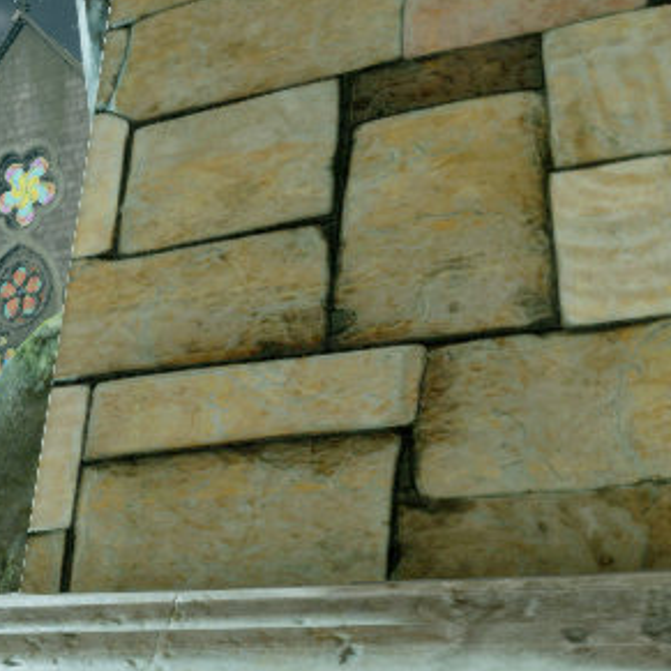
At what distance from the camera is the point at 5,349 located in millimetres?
32953

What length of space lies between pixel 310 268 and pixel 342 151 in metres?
0.28

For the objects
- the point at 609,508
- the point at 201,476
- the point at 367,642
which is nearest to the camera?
the point at 367,642

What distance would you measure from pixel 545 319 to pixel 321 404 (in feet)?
1.59

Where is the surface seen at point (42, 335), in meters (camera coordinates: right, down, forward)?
(-1.15, 0.02, 3.09)

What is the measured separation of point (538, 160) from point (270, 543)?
948 mm

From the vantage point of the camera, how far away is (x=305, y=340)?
1597mm

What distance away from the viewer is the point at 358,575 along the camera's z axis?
138 centimetres

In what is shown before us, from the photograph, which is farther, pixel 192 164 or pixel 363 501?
pixel 192 164

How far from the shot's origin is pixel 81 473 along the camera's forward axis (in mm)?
1705

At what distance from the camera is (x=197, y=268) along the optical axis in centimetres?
177

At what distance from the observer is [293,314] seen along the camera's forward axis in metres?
1.63

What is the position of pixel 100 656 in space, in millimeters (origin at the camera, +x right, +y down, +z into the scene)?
(-425, 588, 1327)

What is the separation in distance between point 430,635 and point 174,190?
1.22 meters

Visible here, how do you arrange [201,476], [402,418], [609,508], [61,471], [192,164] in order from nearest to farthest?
[609,508] → [402,418] → [201,476] → [61,471] → [192,164]

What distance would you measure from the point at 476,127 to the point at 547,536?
2.84 feet

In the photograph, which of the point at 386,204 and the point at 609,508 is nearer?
the point at 609,508

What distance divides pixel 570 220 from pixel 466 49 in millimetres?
482

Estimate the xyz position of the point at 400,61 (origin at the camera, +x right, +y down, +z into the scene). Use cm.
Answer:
(15, -60, 174)

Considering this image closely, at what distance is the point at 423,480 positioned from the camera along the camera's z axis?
1.39 metres

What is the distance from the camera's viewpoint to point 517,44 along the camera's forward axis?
1.64 meters

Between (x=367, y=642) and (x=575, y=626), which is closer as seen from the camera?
(x=575, y=626)

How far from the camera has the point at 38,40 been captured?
36.2 metres
